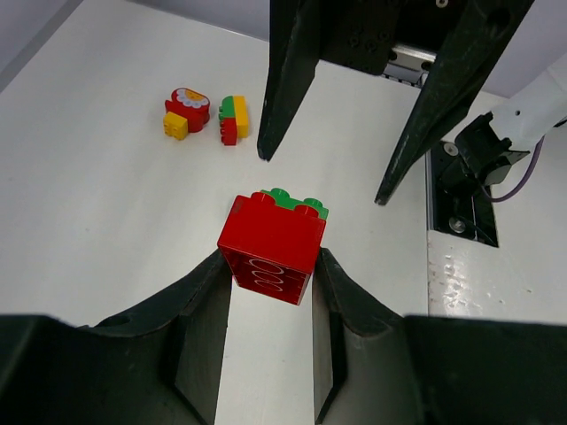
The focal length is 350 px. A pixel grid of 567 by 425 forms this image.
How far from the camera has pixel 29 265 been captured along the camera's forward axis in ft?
1.368

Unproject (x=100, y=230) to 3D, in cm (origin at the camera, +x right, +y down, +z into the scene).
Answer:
(-23.6, 1.7, 45.4)

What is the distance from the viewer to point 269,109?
16.0cm

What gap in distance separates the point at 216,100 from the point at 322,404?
0.581 meters

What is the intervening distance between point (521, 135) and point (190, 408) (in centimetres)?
51.6

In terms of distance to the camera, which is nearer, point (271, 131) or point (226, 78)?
point (271, 131)

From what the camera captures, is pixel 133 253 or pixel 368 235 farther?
pixel 368 235

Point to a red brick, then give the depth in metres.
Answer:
(273, 243), 0.108 metres

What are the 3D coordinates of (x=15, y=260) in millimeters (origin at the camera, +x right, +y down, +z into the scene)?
(-322, 52, 417)

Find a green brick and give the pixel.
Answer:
(293, 203)

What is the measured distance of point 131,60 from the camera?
0.605 m

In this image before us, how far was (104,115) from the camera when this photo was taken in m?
0.540

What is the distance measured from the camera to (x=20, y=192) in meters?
0.457

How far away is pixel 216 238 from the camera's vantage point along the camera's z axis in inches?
18.90

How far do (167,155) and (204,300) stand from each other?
47.2cm

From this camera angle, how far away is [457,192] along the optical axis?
580 mm

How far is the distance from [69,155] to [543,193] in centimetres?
81.5

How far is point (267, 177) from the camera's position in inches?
21.38
